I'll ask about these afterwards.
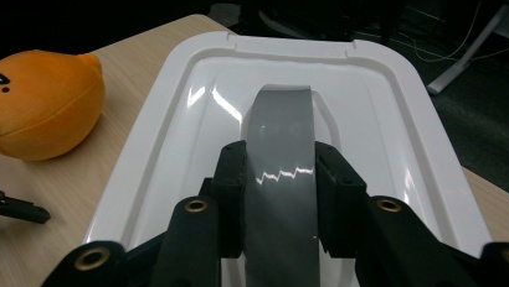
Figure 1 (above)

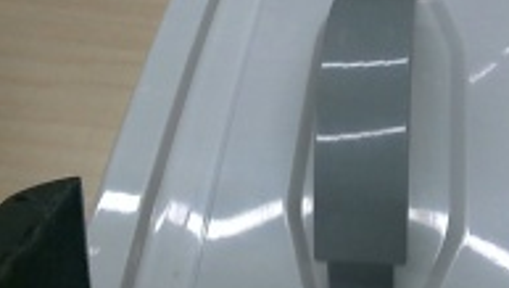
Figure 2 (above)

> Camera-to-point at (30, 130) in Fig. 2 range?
~0.210 meters
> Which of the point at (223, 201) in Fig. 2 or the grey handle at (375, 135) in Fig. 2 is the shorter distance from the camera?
The grey handle at (375, 135) in Fig. 2
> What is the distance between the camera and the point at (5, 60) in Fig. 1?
~0.286 meters
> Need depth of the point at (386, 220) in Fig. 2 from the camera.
~0.142 meters
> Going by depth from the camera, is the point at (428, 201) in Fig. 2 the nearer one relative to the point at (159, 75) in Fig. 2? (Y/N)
Y
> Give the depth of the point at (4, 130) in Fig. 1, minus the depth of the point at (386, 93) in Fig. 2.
0.115 meters
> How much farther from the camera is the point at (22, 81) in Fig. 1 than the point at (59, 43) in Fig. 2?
0.038 meters
